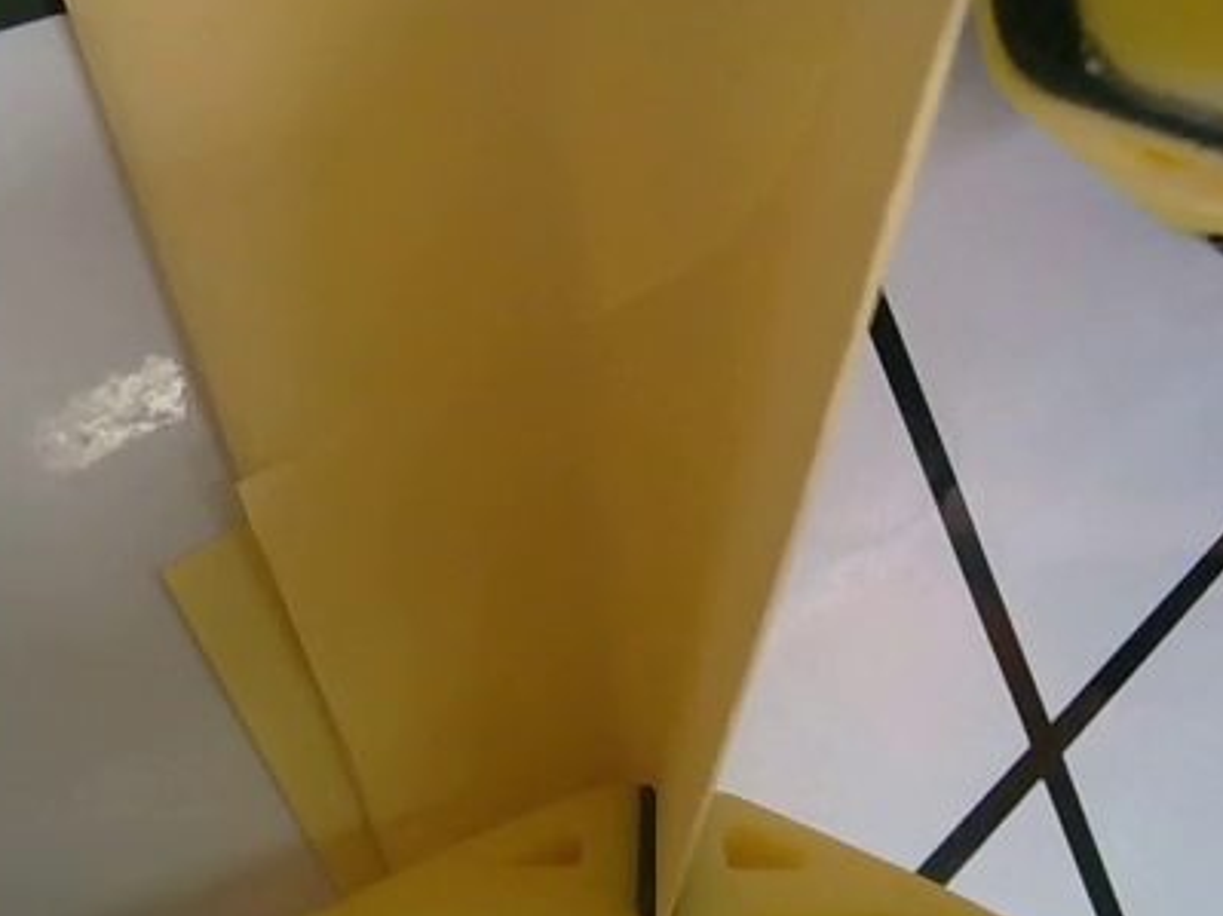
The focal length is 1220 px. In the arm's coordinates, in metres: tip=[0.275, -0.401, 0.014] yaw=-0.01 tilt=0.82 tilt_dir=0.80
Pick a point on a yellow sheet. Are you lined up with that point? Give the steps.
Yellow sheet: pixel (516, 1)
Where the gripper would land if lowered straight down: (617, 842)
Gap right in the image: about -0.012 m
Gap up in the image: about 0.067 m
Image right, in the arm's axes = (cos(yaw), sin(yaw)) = (cos(-0.01), sin(-0.01)) = (1.000, -0.010)
Image up, in the arm's axes = (-sin(yaw), cos(yaw)) = (0.010, 1.000)
Move = gap right * image right + gap up * image up = -0.012 * (1.000, -0.010) + 0.067 * (0.010, 1.000) = (-0.011, 0.067) m
Goal = tip + move = (0.275, -0.401) + (-0.011, 0.067) = (0.264, -0.334) m
Distance to move = sqrt((-0.011)^2 + 0.067^2) = 0.068 m
Lined up (within 0.02 m)? 0.068 >= 0.02, so no
